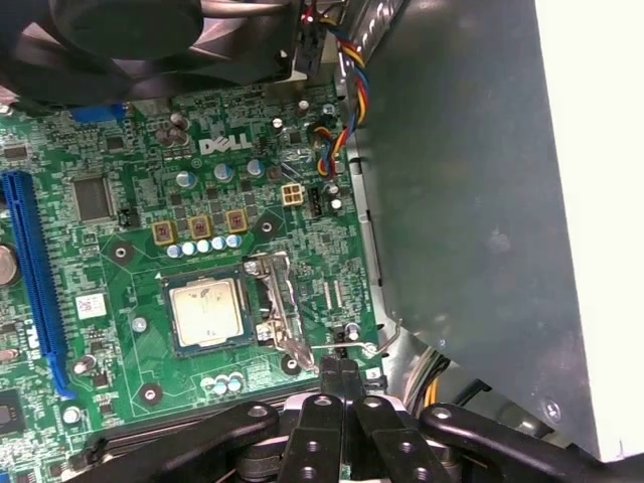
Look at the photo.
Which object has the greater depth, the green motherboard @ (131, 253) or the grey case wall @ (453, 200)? green motherboard
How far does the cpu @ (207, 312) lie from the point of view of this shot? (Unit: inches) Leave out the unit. 7.9
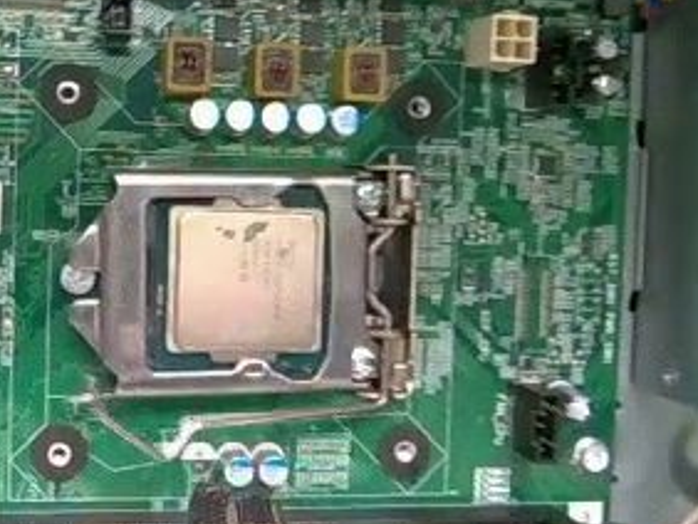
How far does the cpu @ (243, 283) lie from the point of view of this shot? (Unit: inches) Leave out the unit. 7.9
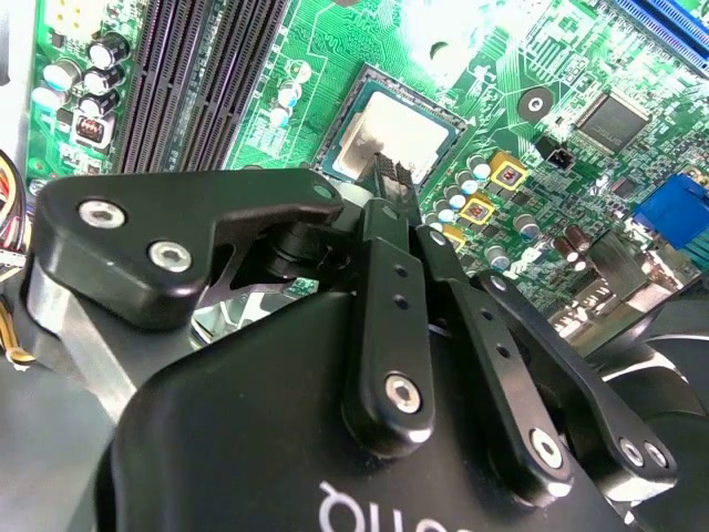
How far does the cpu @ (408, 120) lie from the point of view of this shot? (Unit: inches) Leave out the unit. 5.9
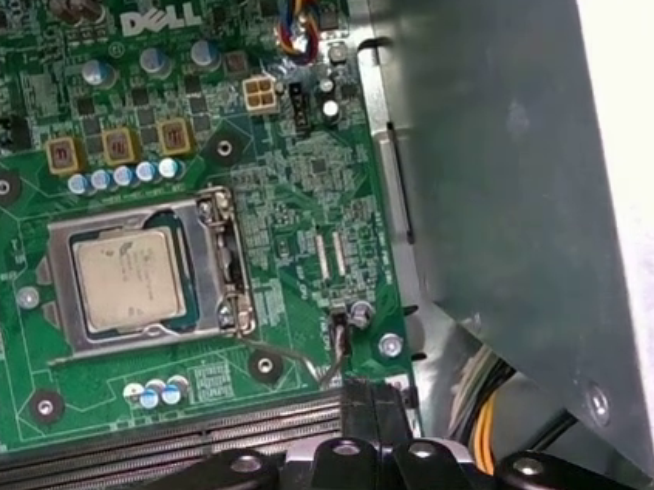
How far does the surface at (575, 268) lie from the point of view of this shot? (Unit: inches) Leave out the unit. 3.2
